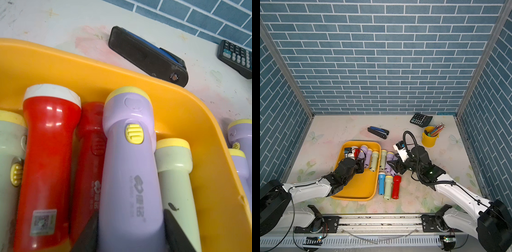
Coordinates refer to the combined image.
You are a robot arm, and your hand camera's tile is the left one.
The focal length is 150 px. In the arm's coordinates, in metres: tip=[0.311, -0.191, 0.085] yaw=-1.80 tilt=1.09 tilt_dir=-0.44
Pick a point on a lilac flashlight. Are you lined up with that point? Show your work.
Lilac flashlight: pixel (128, 163)
Spot straight below the gripper: (131, 211)
Offset right in the picture ≈ -0.008 m
Offset up in the picture ≈ 0.023 m
Picture right, in the arm's axes = (cos(yaw), sin(yaw)) = (cos(-1.80), sin(-1.80)) = (-0.227, -0.974)
Picture up, in the arm's axes = (-sin(yaw), cos(yaw)) = (0.974, -0.227)
Move = offset right × picture right + offset up × picture up = -0.008 × (-0.227, -0.974) + 0.023 × (0.974, -0.227) = (0.024, 0.003) m
Goal = tip + move = (0.311, -0.191) + (0.024, 0.003) = (0.335, -0.188) m
Distance to move = √(0.024² + 0.003²) = 0.024 m
Lined up (within 0.02 m)? 0.024 ≥ 0.02, so no
